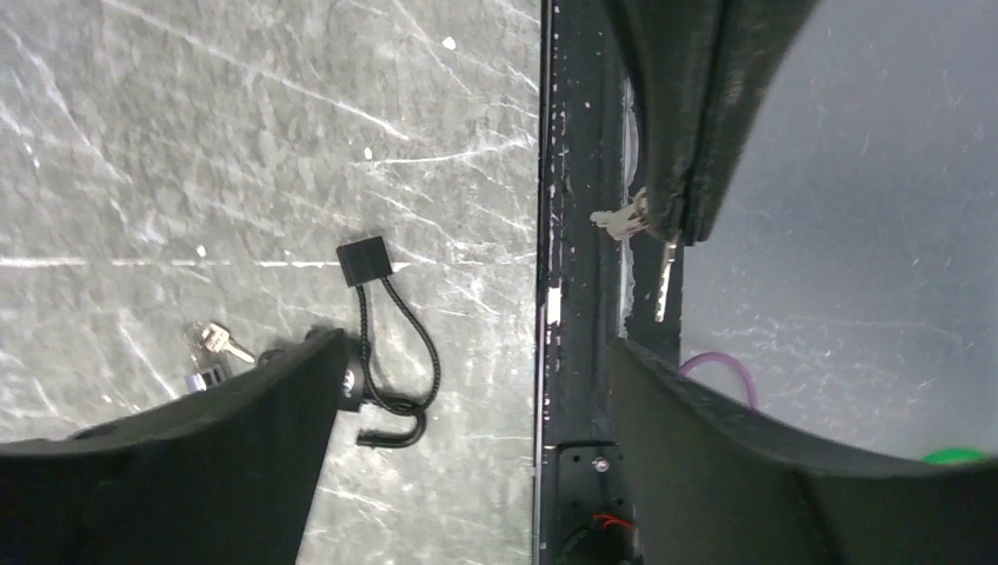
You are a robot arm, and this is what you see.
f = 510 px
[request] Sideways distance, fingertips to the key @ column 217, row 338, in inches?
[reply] Left 8.1 inches.
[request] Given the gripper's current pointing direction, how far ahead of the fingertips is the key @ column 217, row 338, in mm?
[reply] 125 millimetres.
